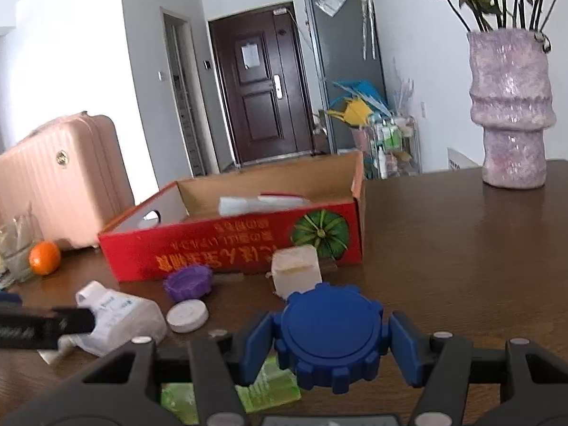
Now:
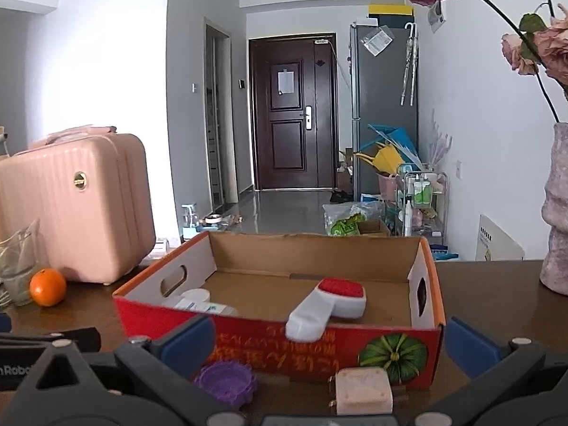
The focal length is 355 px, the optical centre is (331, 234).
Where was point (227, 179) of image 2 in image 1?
[208, 159]
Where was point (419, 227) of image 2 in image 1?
[396, 172]
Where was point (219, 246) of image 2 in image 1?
[187, 193]
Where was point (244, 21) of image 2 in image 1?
[200, 4]
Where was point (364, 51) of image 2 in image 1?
[321, 13]
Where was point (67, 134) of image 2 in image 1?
[45, 127]
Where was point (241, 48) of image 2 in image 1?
[201, 30]
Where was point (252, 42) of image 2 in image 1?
[211, 23]
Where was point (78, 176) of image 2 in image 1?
[60, 154]
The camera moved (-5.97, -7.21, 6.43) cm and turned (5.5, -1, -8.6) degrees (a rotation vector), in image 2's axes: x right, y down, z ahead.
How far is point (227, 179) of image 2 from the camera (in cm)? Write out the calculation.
In image 1: (208, 159)
Lens distortion: too large to triangulate
Estimated depth ~ 403.0 cm
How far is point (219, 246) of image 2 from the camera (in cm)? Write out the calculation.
In image 1: (187, 193)
Lens distortion: too large to triangulate
Estimated depth ~ 54.2 cm
